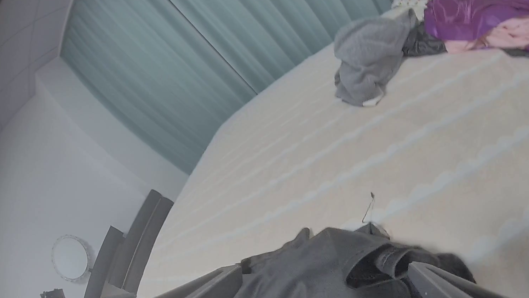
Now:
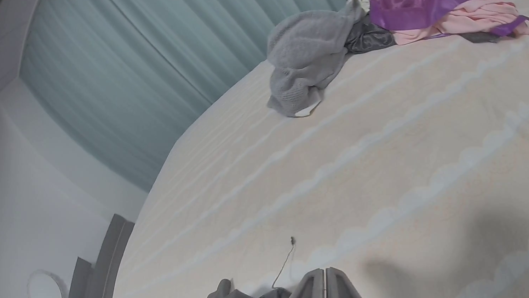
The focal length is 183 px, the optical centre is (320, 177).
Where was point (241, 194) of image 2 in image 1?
[315, 164]
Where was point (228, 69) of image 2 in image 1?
[274, 62]
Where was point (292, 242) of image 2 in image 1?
[372, 196]
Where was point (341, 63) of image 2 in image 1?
[398, 65]
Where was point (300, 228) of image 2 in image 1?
[377, 186]
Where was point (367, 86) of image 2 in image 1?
[425, 86]
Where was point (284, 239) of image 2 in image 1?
[364, 194]
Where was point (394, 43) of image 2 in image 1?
[445, 51]
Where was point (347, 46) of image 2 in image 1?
[404, 50]
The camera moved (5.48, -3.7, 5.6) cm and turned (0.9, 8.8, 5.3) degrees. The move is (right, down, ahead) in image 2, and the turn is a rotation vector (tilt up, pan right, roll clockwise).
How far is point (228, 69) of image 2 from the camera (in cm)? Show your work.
In image 1: (274, 62)
Lens distortion: too large to triangulate
Estimated depth ≈ 120.3 cm
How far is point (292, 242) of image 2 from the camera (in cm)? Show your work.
In image 1: (372, 196)
Lens distortion: small
With the camera's turn undone = (372, 196) rotated by (-0.9, -8.8, -5.3) degrees = (344, 195)
Parallax in x = 344 - 292 = 52 px
Pixels from centre = 344 - 320 = 24 px
Depth = (focal length · move right - pixels from centre · move ahead) / parallax = (183 · 5.48 - 24 · 5.6) / 52 = (1002.84 - 134.4) / 52 = 868.44 / 52 = 16.7 cm
